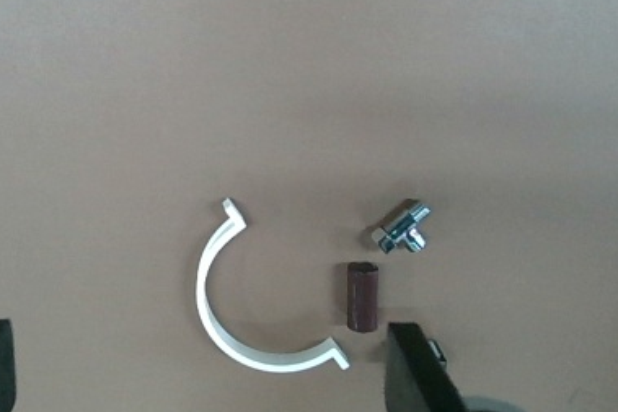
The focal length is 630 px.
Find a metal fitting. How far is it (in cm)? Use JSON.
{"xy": [395, 233], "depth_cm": 59.4}
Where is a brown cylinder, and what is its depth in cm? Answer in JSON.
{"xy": [362, 274], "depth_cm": 59.2}
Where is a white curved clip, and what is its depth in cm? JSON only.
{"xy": [261, 360], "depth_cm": 60.9}
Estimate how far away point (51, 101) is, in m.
0.59
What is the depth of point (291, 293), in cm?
61.9
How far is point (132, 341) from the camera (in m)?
0.62
